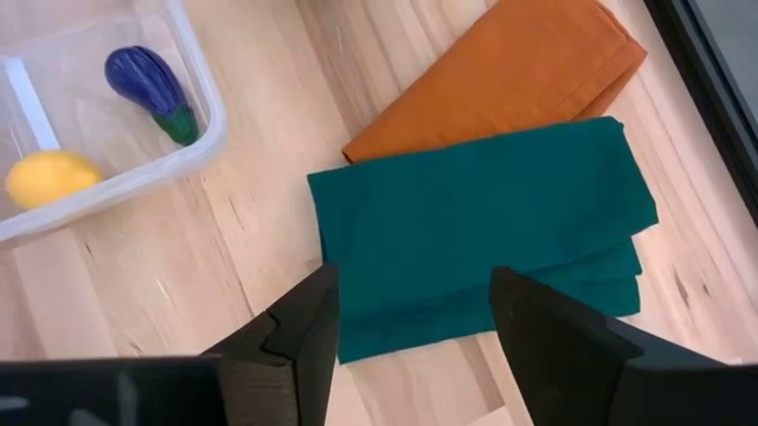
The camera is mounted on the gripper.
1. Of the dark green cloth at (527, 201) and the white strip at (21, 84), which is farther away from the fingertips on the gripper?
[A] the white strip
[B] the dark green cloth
[A] the white strip
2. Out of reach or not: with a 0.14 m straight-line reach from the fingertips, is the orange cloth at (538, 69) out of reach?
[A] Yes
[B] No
[A] Yes
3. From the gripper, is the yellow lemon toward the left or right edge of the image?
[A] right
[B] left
[B] left
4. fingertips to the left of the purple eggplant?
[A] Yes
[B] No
[B] No
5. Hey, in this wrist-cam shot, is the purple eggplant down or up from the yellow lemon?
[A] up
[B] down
[A] up
